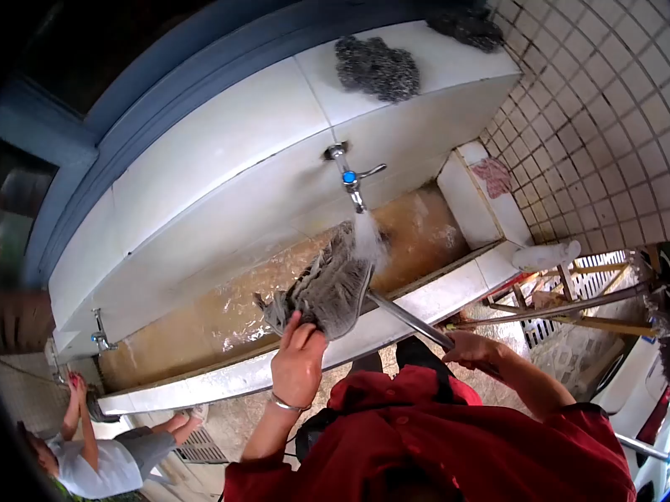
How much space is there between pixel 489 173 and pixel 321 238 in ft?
1.83

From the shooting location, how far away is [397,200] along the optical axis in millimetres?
812

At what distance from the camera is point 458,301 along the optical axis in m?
0.54

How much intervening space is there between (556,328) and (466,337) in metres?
1.41

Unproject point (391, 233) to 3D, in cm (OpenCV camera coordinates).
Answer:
(18.2, -5.6, 81.7)

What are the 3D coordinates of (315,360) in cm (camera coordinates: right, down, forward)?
(-2.8, 14.6, 32.2)

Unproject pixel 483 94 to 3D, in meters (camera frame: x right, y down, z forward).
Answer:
(0.270, -0.296, 0.357)

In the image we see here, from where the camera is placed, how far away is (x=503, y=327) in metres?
1.19

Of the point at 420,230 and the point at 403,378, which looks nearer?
the point at 403,378

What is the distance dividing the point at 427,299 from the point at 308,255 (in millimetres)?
439

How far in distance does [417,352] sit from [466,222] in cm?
46.3

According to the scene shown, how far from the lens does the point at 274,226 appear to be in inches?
25.34

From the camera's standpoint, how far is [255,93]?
0.34 metres

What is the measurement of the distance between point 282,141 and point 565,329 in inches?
75.32

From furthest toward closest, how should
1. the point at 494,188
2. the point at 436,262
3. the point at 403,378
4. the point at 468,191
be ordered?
the point at 436,262 → the point at 468,191 → the point at 494,188 → the point at 403,378

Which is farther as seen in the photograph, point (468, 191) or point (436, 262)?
point (436, 262)

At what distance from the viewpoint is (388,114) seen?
13.99 inches

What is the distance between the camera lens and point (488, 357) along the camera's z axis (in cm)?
37.3

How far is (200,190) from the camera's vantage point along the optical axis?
35.6 cm

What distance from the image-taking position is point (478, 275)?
537 mm

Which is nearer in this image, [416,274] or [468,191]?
[468,191]

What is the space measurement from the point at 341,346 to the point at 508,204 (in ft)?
1.76

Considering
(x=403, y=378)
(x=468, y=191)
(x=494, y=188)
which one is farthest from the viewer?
(x=468, y=191)
